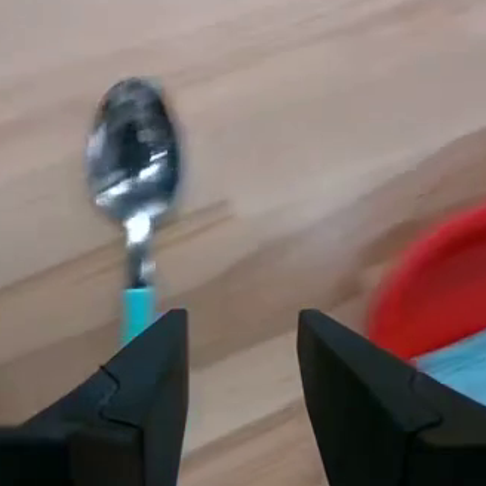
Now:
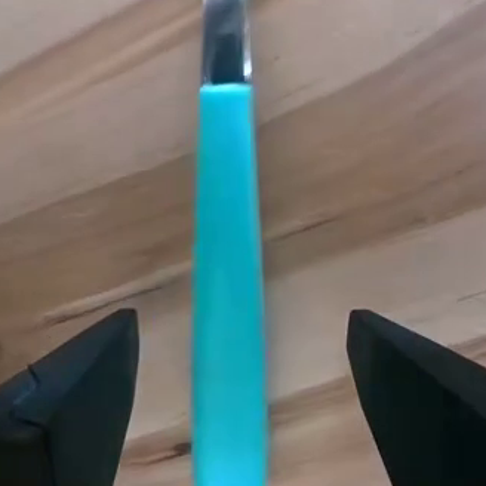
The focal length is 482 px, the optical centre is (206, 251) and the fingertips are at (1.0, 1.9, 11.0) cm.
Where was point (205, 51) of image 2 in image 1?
[128, 274]
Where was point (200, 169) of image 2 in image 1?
[124, 324]
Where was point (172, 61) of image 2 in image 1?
[108, 278]
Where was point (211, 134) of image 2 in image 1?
[132, 309]
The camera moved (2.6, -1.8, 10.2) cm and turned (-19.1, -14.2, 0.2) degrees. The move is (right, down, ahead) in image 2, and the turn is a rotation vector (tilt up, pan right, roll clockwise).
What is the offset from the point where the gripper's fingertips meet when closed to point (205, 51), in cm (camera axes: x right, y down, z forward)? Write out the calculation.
Match in image 1: (128, 274)
Lens distortion: small
Without the rotation = (128, 274) rotated by (19.1, 14.2, -0.2) degrees = (248, 109)
Disparity in y = 109 − 51 = 58 px
Pixels from centre = 109 − 251 = -142 px
Depth = (focal length × move down − pixels from centre × move ahead) / disparity = (482 × (-1.8) − (-142) × 10.2) / 58 = (-867.6 − (-1448.4)) / 58 = 580.8 / 58 = 10.0 cm
Right of the camera = (x − centre x) × depth / focal length = (205 − 206) × 10.0 / 482 = 0.0 cm
Down from the camera = (y − centre y) × depth / focal length = (51 − 251) × 10.0 / 482 = -4.1 cm
From the fingertips = (right, down, depth) − fingertips = (0.0, -4.1, 10.0) − (1.0, 1.9, 11.0) = (-1.0, -6.0, -1.0) cm
Would closing now pinch that exact spot? no
